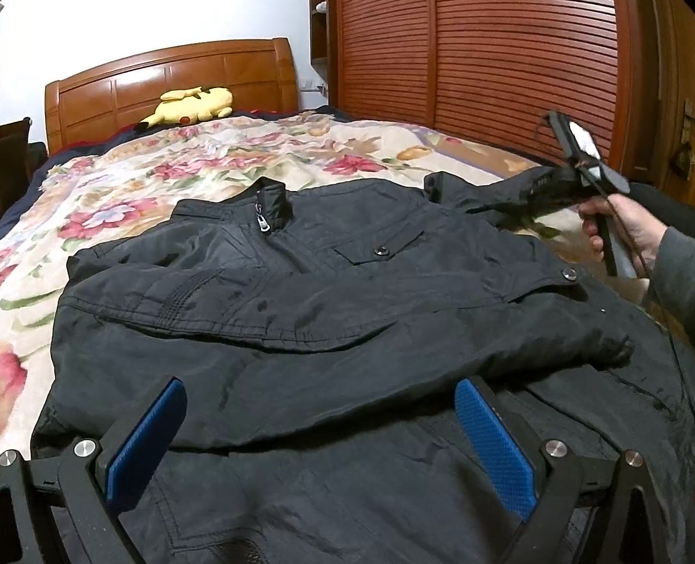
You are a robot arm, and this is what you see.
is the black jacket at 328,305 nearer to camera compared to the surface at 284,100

Yes

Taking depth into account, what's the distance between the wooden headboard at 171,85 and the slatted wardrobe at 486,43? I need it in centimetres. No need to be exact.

Approx. 142 cm

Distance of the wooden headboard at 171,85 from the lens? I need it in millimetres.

Approx. 1239 mm

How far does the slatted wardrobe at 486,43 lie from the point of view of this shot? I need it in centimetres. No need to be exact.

Approx. 73 cm

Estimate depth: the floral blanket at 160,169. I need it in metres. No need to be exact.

Approx. 0.73 m

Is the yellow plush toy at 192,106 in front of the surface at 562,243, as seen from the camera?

No

